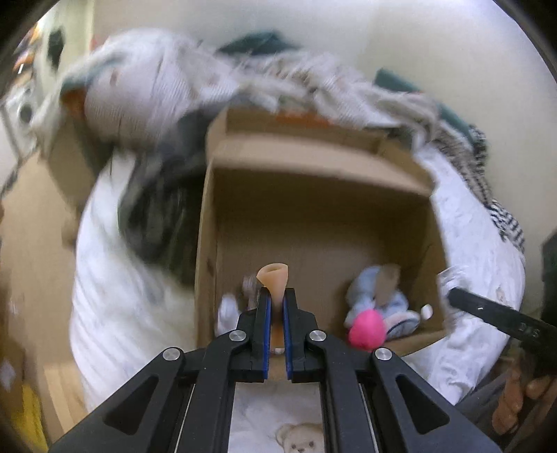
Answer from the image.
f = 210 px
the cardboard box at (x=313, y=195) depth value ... 238 mm
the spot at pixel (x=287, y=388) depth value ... 196 mm
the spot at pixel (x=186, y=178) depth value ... 270 mm
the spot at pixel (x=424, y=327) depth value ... 230 mm
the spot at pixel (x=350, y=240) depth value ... 301 mm
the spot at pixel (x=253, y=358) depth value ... 71 mm
